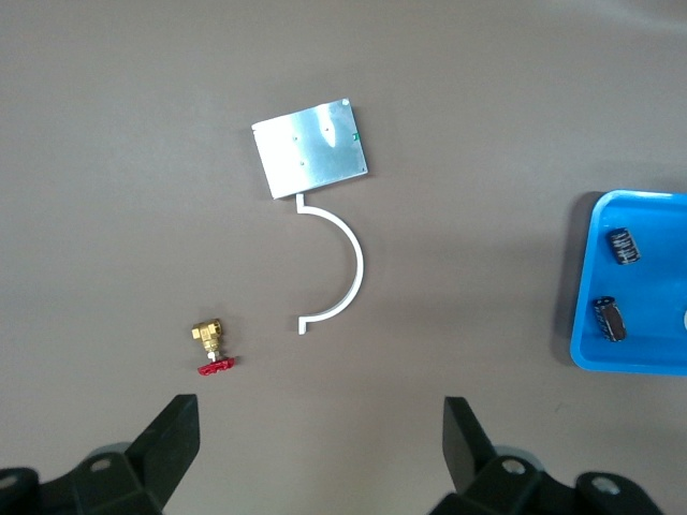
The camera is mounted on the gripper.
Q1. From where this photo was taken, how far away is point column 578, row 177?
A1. Close to 59.3 cm.

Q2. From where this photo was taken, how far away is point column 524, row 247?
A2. Close to 60.7 cm.

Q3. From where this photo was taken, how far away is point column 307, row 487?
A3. Close to 65.7 cm.

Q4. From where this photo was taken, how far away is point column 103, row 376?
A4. Close to 61.8 cm.

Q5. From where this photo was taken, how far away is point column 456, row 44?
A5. Close to 56.1 cm.

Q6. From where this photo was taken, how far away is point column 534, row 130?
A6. Close to 58.1 cm.

